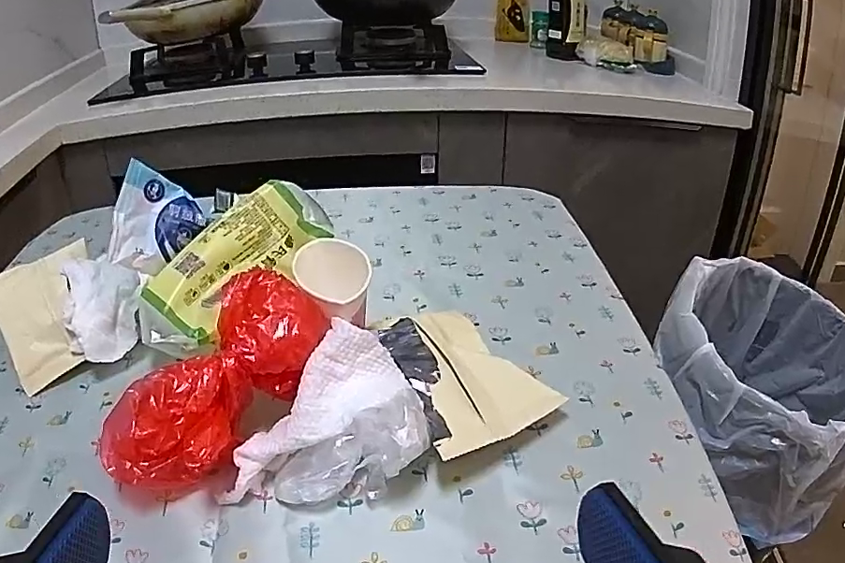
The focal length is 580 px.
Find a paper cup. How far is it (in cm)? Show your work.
Position in the image: (330, 282)
Opposite edges: (289, 268), (370, 286)
Size in the image = sqrt((370 - 289)**2 + (286 - 268)**2) = 83 px
True size ~ 5.8 cm
Depth = focal length * true size / size in the image = 580 * 5.8 / 83 = 40.5 cm
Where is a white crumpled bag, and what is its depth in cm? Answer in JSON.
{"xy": [347, 432], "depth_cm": 32.7}
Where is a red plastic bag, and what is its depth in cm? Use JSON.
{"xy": [179, 418], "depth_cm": 32.8}
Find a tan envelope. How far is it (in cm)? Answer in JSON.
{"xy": [492, 385], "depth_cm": 37.4}
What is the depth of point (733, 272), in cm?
49.8
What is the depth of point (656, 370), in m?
0.40
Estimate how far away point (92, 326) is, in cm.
43.5
